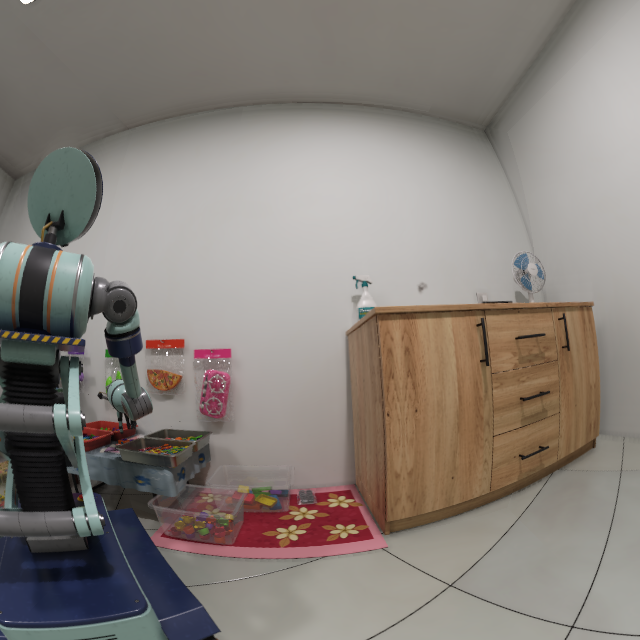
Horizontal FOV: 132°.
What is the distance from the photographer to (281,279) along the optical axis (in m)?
1.423

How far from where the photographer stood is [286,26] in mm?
1017

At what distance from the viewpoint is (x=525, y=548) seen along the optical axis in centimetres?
45.2

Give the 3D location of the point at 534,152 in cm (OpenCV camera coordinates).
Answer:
(160.2, -125.1, 136.1)

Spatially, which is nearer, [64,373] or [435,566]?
[64,373]

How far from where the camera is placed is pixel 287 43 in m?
1.154

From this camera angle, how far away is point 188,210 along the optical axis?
146.1 cm

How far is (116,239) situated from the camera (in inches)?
54.87

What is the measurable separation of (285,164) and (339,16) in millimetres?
1112

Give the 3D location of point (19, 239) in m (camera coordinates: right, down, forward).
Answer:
(-2.651, -0.710, 1.325)

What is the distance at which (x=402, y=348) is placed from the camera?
33.43 inches

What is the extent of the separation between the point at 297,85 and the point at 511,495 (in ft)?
8.980

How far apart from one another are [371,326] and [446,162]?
63.54 inches

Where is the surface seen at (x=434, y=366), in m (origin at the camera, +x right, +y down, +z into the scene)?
(0.374, 0.152, 0.846)

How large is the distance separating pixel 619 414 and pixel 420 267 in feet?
5.142

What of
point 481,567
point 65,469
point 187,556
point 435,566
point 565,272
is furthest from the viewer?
point 565,272

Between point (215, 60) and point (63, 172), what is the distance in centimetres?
159.3

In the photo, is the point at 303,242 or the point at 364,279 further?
the point at 303,242

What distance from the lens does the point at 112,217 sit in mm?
1419

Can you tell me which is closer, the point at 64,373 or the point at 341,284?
the point at 64,373

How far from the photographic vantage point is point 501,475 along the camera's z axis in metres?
0.788

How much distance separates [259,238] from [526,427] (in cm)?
157.7

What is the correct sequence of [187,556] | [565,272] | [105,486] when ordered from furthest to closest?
[565,272] > [105,486] > [187,556]
